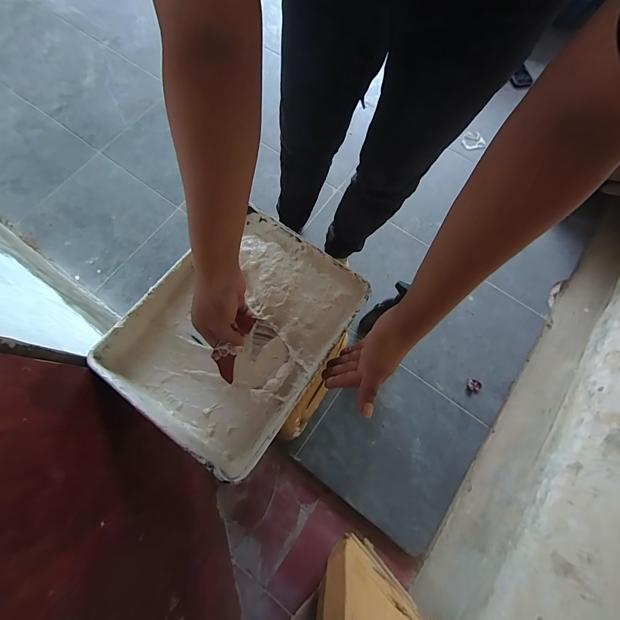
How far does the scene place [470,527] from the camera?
914 mm

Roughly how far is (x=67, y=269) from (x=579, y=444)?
59.28 inches

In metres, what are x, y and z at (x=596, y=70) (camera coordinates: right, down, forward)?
(0.199, -0.167, 0.237)

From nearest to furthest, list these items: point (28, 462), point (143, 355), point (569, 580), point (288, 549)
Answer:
1. point (28, 462)
2. point (143, 355)
3. point (569, 580)
4. point (288, 549)

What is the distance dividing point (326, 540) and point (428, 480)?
312mm

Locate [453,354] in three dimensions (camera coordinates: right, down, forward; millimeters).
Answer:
(432, 134, 1038)

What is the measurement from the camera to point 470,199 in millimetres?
341

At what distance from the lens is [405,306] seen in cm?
38.9

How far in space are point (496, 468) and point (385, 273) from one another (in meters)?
0.63

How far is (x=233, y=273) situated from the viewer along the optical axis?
0.41 meters

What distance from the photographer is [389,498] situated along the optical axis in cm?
88.1

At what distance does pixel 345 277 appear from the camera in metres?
0.53

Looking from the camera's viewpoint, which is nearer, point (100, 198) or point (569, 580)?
point (569, 580)

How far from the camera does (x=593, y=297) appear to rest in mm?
1118

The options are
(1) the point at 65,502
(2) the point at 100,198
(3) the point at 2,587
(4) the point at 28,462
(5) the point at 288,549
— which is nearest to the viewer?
(3) the point at 2,587

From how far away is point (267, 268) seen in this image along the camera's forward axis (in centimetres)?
53.1

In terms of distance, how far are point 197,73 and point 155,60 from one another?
4.291 ft

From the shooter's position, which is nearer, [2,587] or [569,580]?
[2,587]

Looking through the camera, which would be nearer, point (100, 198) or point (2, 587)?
point (2, 587)

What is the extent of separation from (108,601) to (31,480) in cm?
18.7

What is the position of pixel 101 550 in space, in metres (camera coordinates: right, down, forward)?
(-0.241, 0.276, 0.371)

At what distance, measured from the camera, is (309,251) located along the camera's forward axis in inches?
21.51

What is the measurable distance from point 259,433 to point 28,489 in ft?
0.93
